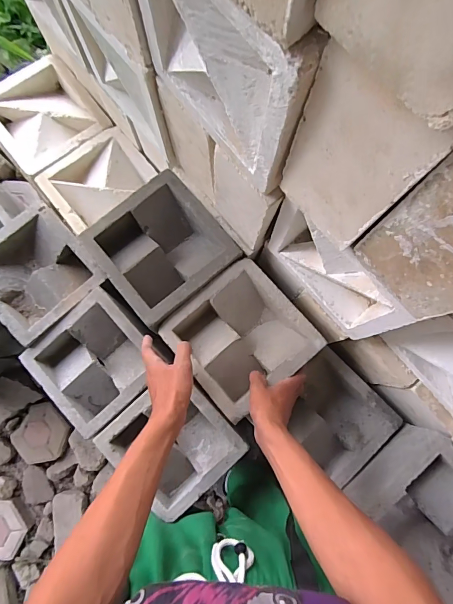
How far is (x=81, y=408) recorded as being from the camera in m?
0.697

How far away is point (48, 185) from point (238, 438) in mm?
597

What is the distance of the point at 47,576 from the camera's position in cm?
33.7

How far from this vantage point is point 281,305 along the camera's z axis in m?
0.610

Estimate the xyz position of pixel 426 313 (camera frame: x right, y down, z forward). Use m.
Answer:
(0.194, 0.011, 0.364)

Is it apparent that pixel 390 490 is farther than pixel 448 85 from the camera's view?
Yes

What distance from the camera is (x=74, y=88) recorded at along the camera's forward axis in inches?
30.39

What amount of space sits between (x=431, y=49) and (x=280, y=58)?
10.3 centimetres

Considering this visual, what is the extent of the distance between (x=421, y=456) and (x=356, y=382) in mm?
157

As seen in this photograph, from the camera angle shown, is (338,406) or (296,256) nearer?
(296,256)

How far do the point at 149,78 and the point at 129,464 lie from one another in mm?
460

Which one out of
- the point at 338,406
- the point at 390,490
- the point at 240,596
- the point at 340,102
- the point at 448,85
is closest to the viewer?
the point at 448,85

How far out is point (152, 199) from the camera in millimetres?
649

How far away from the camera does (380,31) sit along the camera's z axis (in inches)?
7.43

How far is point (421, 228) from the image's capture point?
28.9 centimetres

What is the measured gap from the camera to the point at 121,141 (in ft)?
2.515

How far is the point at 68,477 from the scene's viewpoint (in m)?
1.298

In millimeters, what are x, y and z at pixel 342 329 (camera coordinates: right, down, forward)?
(179, 43, 577)

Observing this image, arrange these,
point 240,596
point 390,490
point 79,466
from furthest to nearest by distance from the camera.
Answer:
point 79,466
point 390,490
point 240,596

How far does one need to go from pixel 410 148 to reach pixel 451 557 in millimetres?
609

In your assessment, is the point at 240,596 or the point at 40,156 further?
the point at 40,156

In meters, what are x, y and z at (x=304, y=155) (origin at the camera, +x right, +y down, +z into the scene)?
(0.068, -0.128, 0.332)

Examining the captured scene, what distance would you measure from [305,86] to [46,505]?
1.494 metres
